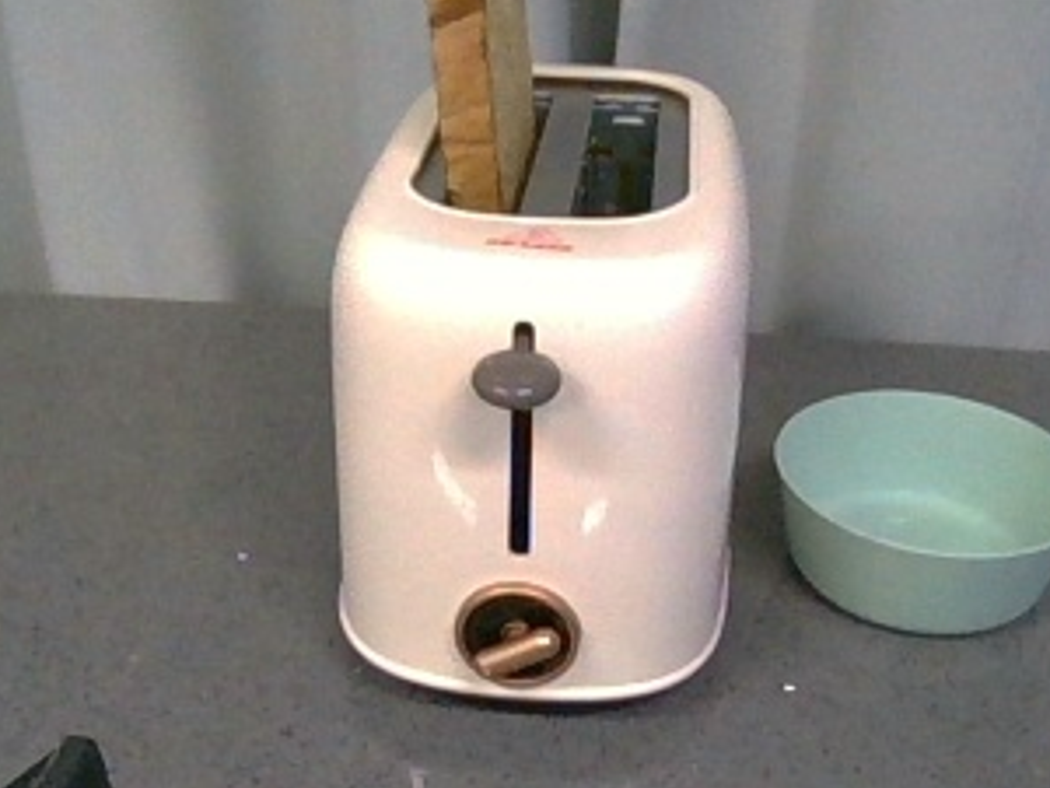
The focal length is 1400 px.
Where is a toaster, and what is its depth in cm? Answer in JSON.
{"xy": [540, 362], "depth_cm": 37.9}
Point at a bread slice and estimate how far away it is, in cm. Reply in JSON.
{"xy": [477, 8], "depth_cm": 42.6}
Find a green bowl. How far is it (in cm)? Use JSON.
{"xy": [936, 509], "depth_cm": 58.4}
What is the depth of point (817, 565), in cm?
51.8
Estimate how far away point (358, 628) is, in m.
0.47
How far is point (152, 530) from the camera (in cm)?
56.6
